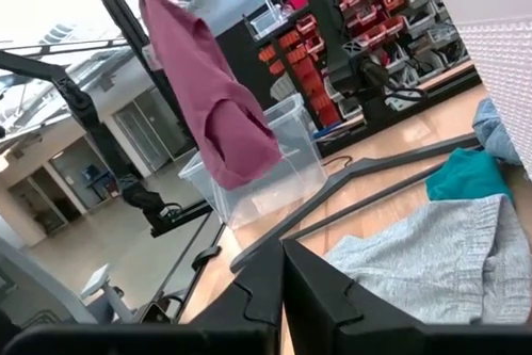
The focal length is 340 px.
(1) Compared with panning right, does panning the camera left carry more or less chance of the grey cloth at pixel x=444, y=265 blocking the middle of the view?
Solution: less
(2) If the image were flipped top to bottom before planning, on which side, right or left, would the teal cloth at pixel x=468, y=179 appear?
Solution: right
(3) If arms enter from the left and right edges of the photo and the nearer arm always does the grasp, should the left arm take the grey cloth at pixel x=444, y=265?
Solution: no
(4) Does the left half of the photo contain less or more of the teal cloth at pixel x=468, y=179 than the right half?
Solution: less
